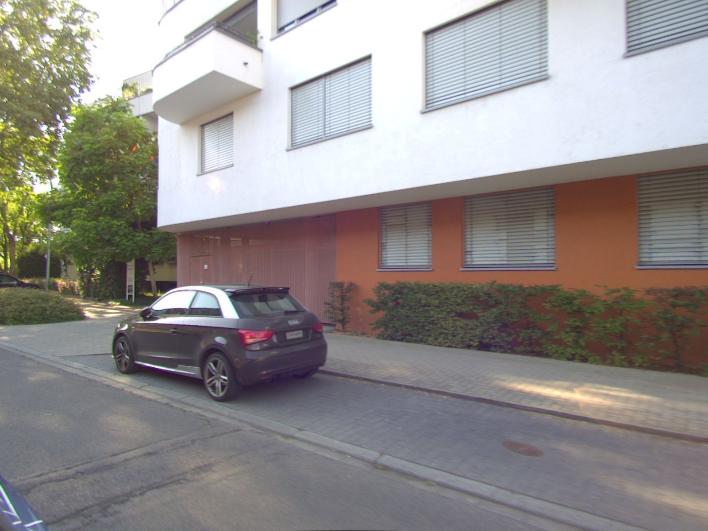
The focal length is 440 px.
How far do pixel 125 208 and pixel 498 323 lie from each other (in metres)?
17.9

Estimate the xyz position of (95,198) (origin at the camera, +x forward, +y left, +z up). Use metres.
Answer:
(18.93, 11.18, 2.80)

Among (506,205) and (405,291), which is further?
(405,291)

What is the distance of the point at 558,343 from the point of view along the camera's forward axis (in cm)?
807

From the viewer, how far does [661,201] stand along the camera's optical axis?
741 centimetres

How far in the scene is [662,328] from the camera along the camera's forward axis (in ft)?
23.6

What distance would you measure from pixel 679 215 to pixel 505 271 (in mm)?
2943

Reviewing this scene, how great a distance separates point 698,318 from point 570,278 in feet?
6.36

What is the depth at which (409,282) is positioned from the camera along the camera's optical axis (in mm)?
9916

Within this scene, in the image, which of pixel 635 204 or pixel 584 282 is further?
pixel 584 282

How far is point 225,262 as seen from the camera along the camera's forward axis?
15384 mm

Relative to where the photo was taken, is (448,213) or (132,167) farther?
(132,167)

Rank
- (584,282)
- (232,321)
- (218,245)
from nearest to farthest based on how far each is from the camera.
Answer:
(232,321), (584,282), (218,245)

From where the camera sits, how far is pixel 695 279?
7.03m

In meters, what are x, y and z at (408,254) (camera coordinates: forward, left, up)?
(10.63, -1.31, 0.27)

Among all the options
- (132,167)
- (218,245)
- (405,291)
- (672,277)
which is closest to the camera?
(672,277)

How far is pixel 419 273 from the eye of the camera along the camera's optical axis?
404 inches

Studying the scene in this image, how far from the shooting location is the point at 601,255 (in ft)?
25.7

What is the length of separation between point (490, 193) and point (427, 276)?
2.25 m

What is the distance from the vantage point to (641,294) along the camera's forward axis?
7.04 m

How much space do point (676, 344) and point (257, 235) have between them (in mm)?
11055

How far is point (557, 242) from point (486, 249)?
4.73 feet

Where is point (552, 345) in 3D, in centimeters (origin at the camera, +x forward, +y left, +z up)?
(818, -365, -144)
